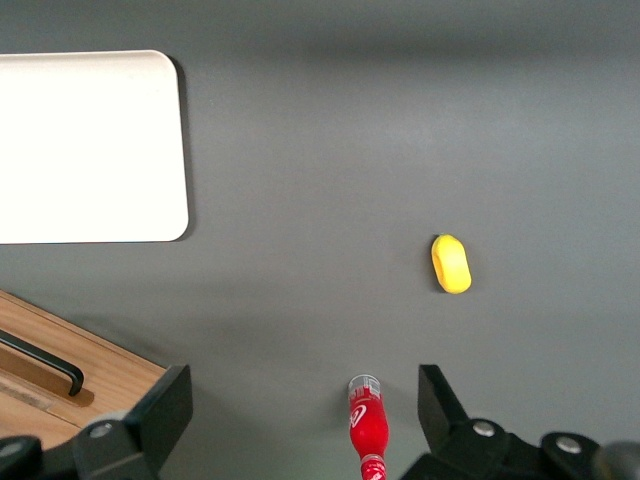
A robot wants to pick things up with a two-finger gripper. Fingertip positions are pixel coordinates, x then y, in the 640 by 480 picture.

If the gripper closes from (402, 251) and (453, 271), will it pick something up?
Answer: No

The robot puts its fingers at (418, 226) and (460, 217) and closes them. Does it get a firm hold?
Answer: No

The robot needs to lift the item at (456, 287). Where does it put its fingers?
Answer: [[427, 267], [468, 258]]

